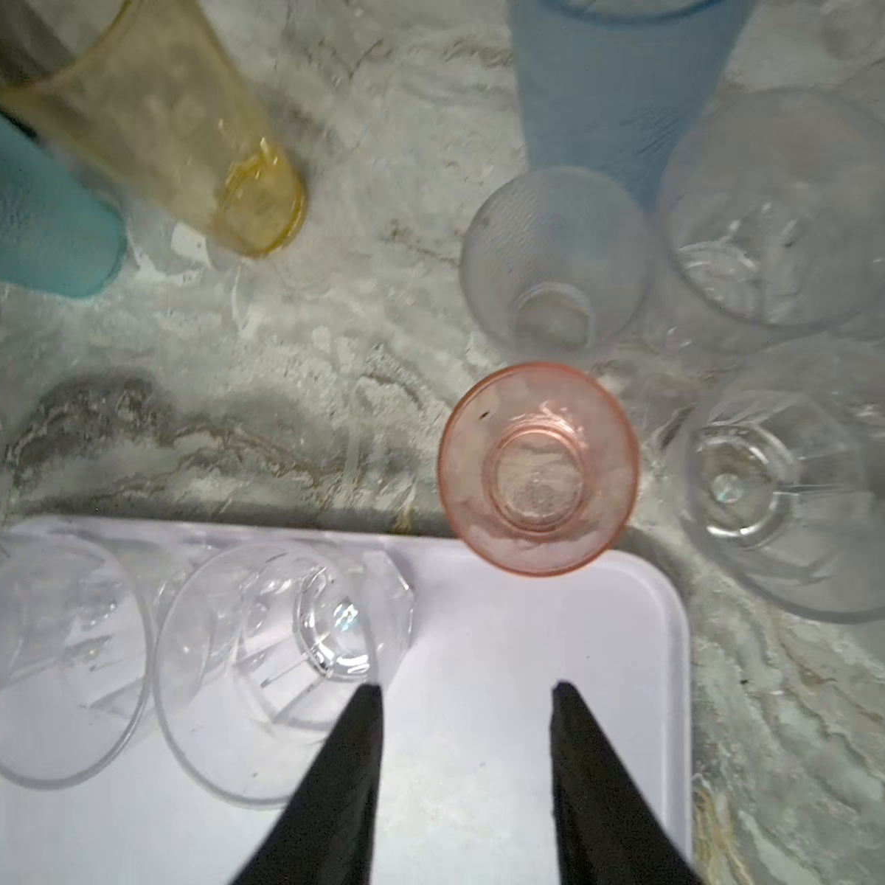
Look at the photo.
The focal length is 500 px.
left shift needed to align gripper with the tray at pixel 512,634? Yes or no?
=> no
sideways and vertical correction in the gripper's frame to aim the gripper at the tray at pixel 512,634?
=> 1.9 centimetres right, 10.5 centimetres down
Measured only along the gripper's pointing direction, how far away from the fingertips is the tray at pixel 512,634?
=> approx. 11.6 centimetres
